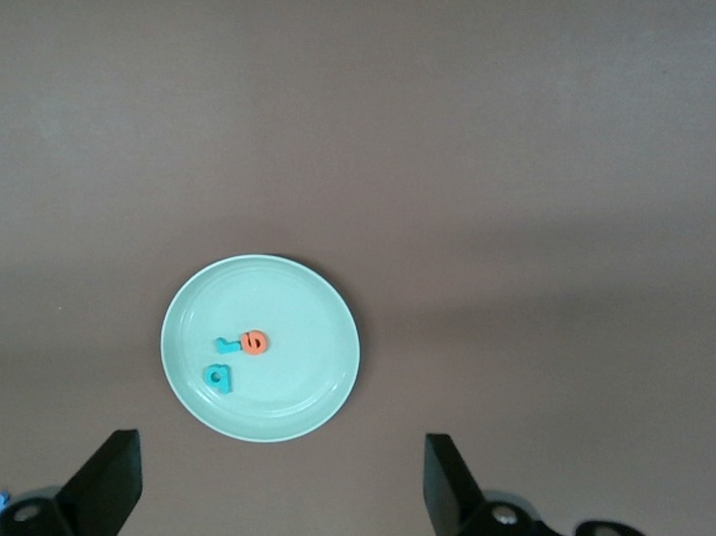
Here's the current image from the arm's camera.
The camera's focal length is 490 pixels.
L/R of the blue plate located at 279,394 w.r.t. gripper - left
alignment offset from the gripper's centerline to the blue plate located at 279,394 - left 28 mm, down 113 mm
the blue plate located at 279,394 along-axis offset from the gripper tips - 336 mm
